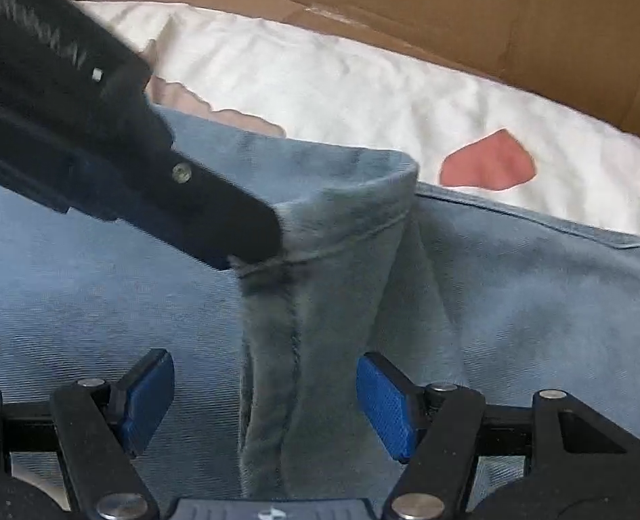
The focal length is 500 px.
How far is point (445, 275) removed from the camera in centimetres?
25.6

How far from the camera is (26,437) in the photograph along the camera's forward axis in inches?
3.03

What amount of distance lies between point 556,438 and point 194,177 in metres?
0.096

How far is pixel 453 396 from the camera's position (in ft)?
0.308

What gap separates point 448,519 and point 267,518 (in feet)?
0.074

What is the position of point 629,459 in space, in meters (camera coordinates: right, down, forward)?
(0.047, 0.030, 0.062)

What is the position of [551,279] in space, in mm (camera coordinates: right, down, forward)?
(129, 11, 261)

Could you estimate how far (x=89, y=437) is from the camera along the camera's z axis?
7.2 cm

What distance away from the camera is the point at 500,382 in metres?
0.229

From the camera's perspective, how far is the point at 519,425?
8.3 cm

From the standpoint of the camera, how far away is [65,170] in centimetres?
11.0

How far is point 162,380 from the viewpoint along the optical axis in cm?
11.8

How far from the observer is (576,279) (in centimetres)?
26.2

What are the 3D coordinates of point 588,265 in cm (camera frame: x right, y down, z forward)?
(15.7, 0.4, 26.6)
